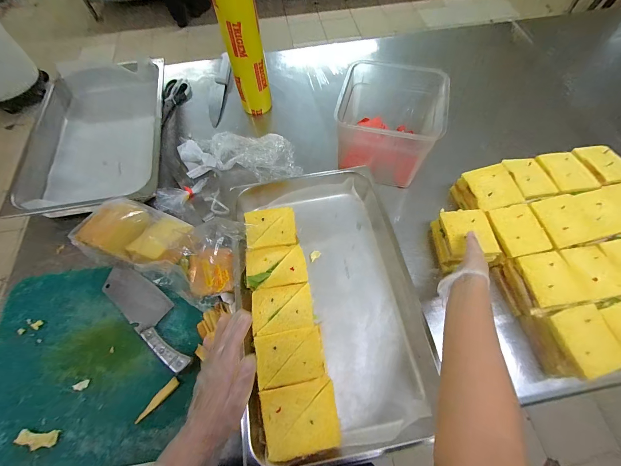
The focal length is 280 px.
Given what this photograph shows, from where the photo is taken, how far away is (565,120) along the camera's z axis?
3.407ft

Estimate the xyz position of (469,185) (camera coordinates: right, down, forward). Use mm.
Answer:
(348, -103, 615)

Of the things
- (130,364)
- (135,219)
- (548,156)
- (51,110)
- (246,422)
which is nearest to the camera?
(246,422)

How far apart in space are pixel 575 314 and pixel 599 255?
0.489 ft

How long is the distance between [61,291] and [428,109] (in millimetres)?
921

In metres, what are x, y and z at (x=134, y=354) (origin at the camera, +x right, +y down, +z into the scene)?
(-0.312, 0.217, 0.500)

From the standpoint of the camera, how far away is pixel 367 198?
0.655 meters

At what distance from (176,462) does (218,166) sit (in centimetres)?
59.9

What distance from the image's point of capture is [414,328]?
51.2 cm

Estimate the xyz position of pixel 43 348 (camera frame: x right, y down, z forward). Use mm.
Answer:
(-491, 213, 517)

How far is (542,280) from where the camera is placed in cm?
50.4

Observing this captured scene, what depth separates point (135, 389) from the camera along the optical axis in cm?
47.9

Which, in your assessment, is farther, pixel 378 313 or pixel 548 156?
pixel 548 156

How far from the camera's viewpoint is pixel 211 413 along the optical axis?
325 millimetres

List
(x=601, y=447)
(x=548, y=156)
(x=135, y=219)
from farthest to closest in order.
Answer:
(x=601, y=447), (x=548, y=156), (x=135, y=219)

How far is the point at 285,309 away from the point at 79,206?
21.91 inches

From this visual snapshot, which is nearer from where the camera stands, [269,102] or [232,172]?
[232,172]

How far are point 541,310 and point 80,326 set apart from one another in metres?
0.841

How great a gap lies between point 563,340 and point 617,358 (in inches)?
3.09

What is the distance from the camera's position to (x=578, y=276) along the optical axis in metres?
0.514

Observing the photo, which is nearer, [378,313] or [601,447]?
[378,313]

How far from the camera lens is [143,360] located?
0.494 metres

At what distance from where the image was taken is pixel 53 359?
0.508m
